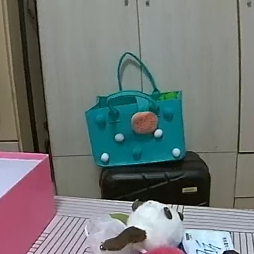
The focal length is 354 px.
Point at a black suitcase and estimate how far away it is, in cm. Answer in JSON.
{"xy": [153, 179], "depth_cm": 106.1}
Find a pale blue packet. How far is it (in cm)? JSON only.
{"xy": [203, 243], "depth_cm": 45.8}
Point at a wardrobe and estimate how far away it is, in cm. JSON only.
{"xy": [172, 13], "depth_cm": 107.0}
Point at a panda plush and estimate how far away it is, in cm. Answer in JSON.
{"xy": [153, 221], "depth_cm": 43.5}
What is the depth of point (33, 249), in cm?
49.5
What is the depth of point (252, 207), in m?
1.310
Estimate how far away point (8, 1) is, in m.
1.219
